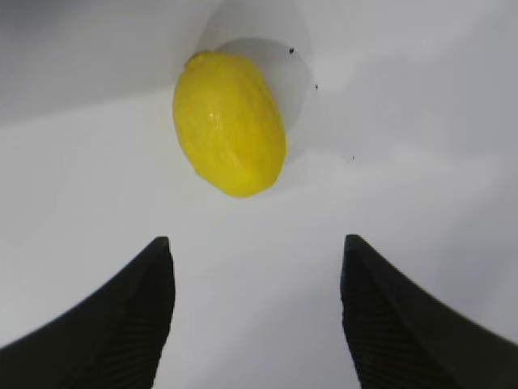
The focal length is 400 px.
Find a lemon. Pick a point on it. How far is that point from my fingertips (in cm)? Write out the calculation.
Where the fingertips would meet: at (257, 263), depth ≈ 12.1 cm
Lemon: at (229, 126), depth ≈ 17.1 cm
Forward = object depth - fingertip depth = 17.1 - 12.1 = 5.0 cm
Right of the fingertips ≈ -1.2 cm
Down from the fingertips ≈ -4.9 cm
Distance = √(forward² + right² + down²) = √(5.0² + (-1.2)² + (-4.9)²) = 7.1 cm
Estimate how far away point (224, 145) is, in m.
0.173
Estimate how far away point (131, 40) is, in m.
0.191
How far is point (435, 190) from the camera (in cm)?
25.4
